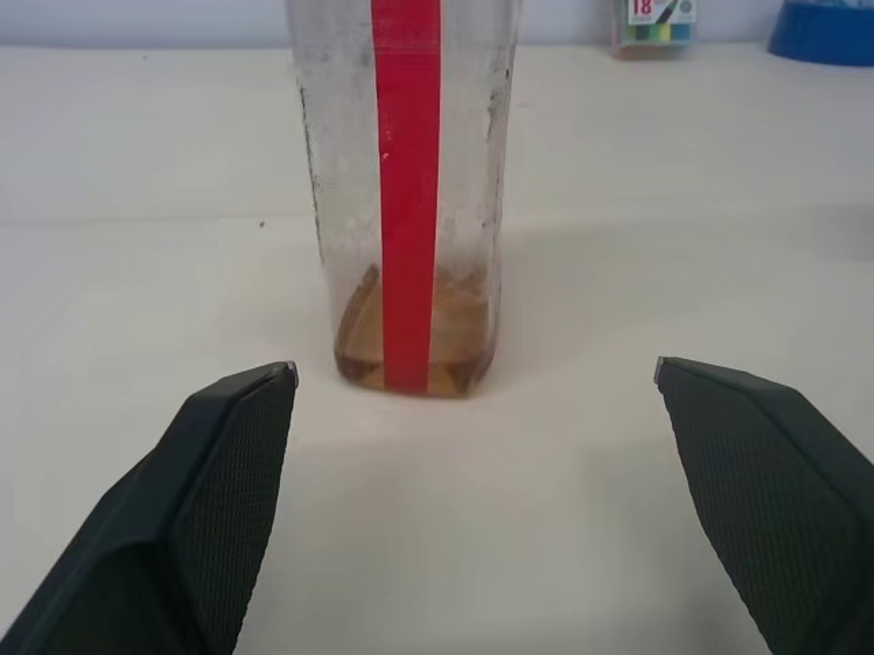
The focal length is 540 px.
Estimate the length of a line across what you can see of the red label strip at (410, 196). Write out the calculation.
Real size ≈ 1.2 cm
Edges: (381, 196), (436, 196)
Size in the image = 436 - 381 = 55 px
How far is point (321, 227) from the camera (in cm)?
12.8
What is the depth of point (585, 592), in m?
0.097
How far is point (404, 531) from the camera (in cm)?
10.6
